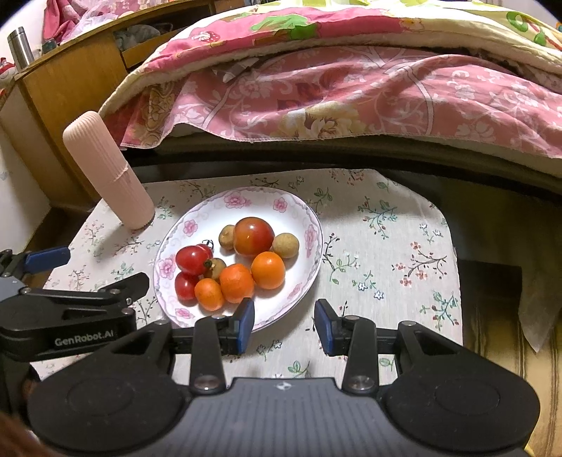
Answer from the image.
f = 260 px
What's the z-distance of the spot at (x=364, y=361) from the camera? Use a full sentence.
Looking through the camera, the spot at (x=364, y=361) is about 66 millimetres away.

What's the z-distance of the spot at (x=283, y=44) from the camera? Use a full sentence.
Looking through the camera, the spot at (x=283, y=44) is about 221 millimetres away.

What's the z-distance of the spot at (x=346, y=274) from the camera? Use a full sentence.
Looking through the camera, the spot at (x=346, y=274) is about 254 millimetres away.

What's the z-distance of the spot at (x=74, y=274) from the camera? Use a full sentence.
Looking through the camera, the spot at (x=74, y=274) is about 322 millimetres away.

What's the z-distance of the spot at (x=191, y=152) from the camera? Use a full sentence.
Looking through the camera, the spot at (x=191, y=152) is about 351 millimetres away.

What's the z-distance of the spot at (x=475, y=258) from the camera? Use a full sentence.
Looking through the camera, the spot at (x=475, y=258) is about 325 millimetres away.

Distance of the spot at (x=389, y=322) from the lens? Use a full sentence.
The estimated depth of the spot at (x=389, y=322) from the camera is 214 millimetres.

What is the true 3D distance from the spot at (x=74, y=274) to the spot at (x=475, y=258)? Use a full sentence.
The spot at (x=74, y=274) and the spot at (x=475, y=258) are 633 millimetres apart.

